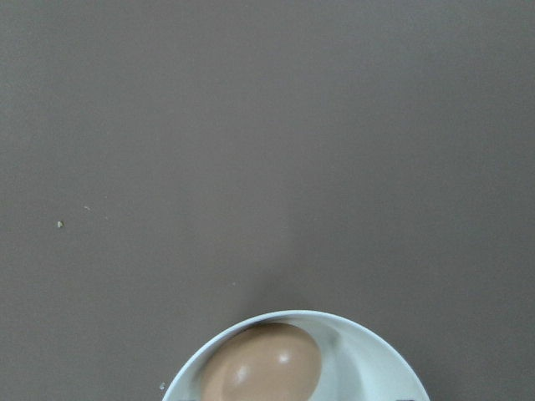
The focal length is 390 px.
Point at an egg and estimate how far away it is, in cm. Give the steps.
Position in the image: (270, 362)
Edge pixels: (207, 362), (321, 362)
Span in pixels = 321 - 207 = 114 px
Real span ~ 5.5 cm
Depth = focal length * real span / span in pixels = 390 * 5.5 / 114 = 18.8 cm
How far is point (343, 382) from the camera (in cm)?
20.3
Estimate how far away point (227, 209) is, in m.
0.22
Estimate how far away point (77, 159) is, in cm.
21.5
